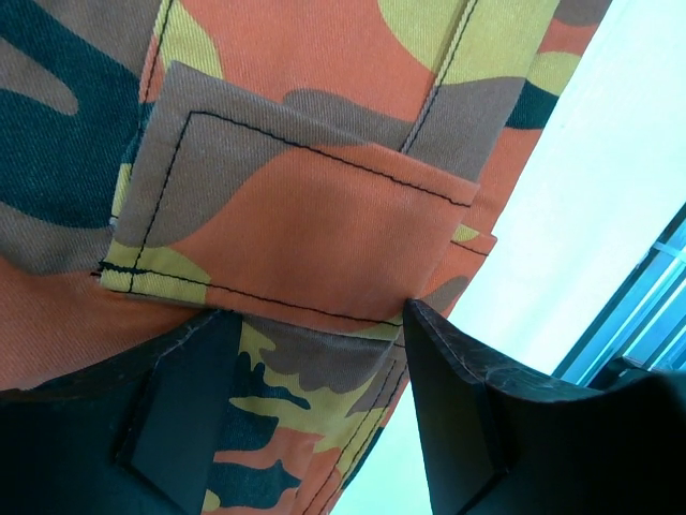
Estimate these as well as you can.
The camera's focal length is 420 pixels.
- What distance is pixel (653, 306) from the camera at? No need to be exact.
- around 9in
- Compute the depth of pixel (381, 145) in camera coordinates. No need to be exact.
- around 5in
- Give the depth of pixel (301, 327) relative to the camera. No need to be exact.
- around 6in
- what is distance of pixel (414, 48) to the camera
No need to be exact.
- around 5in
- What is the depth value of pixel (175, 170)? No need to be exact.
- around 4in
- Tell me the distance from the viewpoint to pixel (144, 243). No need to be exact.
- around 5in
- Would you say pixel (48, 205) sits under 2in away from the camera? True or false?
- false
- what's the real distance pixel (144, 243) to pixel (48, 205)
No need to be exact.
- around 1in
